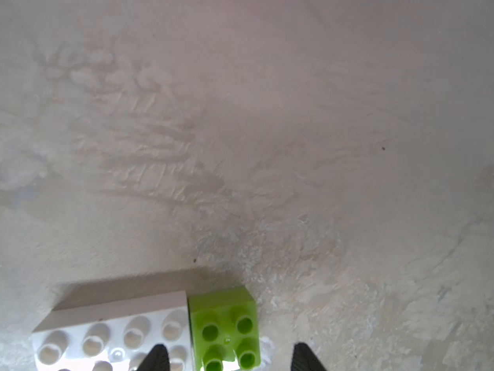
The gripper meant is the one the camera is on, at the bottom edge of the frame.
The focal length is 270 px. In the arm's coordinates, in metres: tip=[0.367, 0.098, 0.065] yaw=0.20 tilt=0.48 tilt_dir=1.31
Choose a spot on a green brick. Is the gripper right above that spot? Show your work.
Green brick: pixel (223, 317)
Spot straight below the gripper: (218, 326)
Error right in the picture ≈ 0.003 m
Error up in the picture ≈ 0.004 m
Picture right, in the arm's axes = (cos(yaw), sin(yaw)) = (cos(0.20), sin(0.20)) = (0.980, 0.199)
Picture up, in the arm's axes = (-sin(yaw), cos(yaw)) = (-0.199, 0.980)
Move = error right · picture right + error up · picture up = 0.003 · (0.980, 0.199) + 0.004 · (-0.199, 0.980) = (0.002, 0.005) m
New position = tip + move = (0.367, 0.098) + (0.002, 0.005) = (0.369, 0.103) m
Length of the move = √(0.002² + 0.005²) = 0.005 m
Lined up (within 0.02 m)? 0.005 < 0.02, so yes
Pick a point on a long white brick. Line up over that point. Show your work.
Long white brick: pixel (102, 346)
Spot straight below the gripper: (218, 326)
Error right in the picture ≈ -0.051 m
Error up in the picture ≈ -0.004 m
Picture right, in the arm's axes = (cos(yaw), sin(yaw)) = (cos(0.20), sin(0.20)) = (0.980, 0.199)
Picture up, in the arm's axes = (-sin(yaw), cos(yaw)) = (-0.199, 0.980)
Move = error right · picture right + error up · picture up = -0.051 · (0.980, 0.199) + (-0.004) · (-0.199, 0.980) = (-0.049, -0.014) m
New position = tip + move = (0.367, 0.098) + (-0.049, -0.014) = (0.318, 0.084) m
Length of the move = √((-0.049)² + (-0.014)²) = 0.051 m
Already lined up (within 0.02 m)? 0.051 ≥ 0.02, so no
